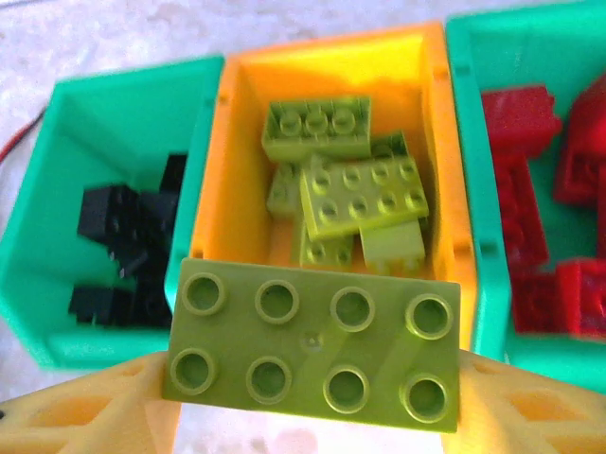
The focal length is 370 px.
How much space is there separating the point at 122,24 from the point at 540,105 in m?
0.39

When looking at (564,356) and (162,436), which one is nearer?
(162,436)

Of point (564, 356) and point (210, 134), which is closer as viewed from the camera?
point (564, 356)

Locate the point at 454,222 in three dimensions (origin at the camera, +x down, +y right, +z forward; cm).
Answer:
(-0.3, 6.1, 15.1)

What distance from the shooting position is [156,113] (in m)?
0.24

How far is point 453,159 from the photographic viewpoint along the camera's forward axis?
16.1 centimetres

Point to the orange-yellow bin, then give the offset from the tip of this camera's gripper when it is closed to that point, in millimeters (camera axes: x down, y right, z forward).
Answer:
(210, 189), offset (-56, -46, 89)

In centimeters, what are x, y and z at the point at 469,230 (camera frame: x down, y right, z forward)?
(0.0, 6.6, 14.9)

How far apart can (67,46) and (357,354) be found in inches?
17.85

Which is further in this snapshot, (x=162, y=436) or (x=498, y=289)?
(x=498, y=289)

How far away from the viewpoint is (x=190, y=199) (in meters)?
0.18

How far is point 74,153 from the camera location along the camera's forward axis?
23.6cm

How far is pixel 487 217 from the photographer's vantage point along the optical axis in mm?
148

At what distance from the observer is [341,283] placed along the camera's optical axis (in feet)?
0.28

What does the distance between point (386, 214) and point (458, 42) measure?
0.09 m

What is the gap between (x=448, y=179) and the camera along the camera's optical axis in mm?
158

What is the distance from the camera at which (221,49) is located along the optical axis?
330 mm
